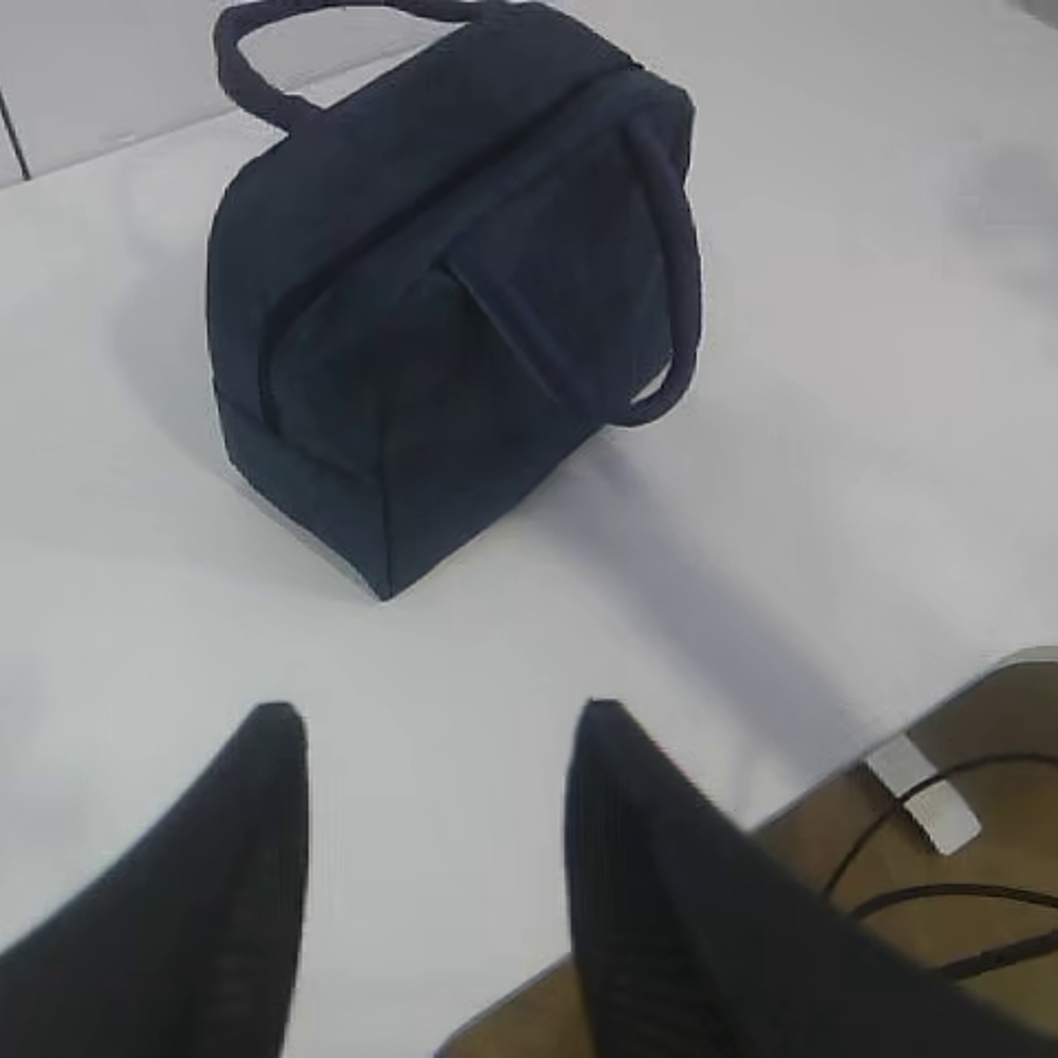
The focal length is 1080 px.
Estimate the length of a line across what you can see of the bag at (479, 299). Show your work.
True size: about 19.7 cm
Endpoints: (206, 299), (699, 299)
Size in the image = 699 - 206 = 493 px
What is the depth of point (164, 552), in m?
0.521
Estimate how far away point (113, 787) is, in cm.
45.5
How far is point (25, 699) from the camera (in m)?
0.476
